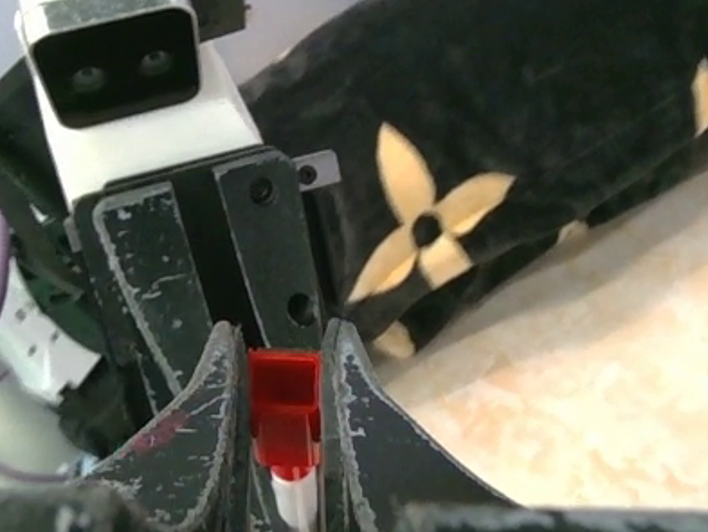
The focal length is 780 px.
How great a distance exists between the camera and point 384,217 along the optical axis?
1.895 ft

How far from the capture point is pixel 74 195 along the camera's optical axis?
0.212 meters

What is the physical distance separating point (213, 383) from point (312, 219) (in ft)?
0.365

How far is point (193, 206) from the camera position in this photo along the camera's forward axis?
0.688 feet

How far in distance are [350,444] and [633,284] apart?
1.927ft

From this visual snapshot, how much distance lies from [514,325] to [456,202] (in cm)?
13.0

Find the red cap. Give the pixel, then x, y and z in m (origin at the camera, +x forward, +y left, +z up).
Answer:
[281, 388], at (0.108, 0.010, -0.017)

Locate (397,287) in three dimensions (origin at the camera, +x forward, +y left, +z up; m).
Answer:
(0.598, -0.032, -0.016)

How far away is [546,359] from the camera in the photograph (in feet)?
2.024

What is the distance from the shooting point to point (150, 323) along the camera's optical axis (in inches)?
7.76

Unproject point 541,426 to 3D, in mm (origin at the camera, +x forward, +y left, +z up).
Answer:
(580, -136, -116)

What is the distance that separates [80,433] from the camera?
0.590 m

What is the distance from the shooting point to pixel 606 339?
60.9cm

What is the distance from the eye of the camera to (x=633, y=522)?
0.035 m

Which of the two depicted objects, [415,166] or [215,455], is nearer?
[215,455]

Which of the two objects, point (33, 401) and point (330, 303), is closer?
point (330, 303)

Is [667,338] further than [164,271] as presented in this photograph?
Yes
